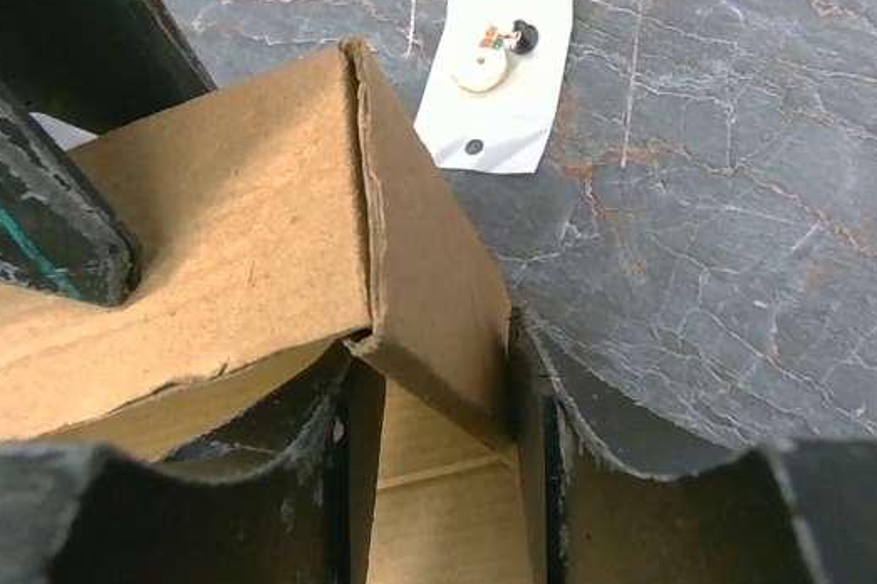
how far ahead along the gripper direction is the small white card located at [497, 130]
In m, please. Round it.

~0.07m

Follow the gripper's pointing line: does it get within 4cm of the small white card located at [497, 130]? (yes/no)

yes

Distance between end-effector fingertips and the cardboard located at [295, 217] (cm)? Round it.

~6cm

